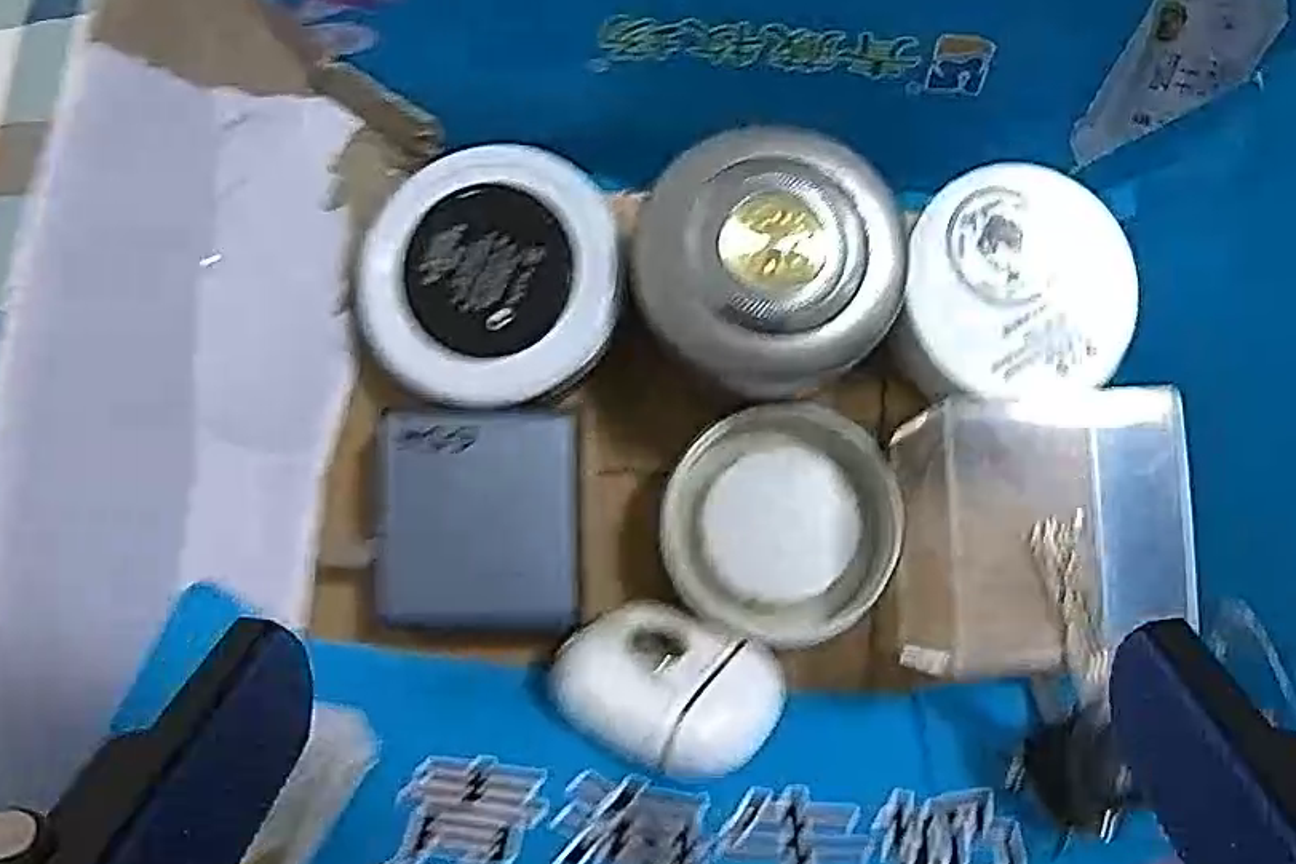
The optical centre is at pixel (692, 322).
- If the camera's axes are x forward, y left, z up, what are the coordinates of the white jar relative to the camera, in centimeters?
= (25.4, -8.3, 1.7)
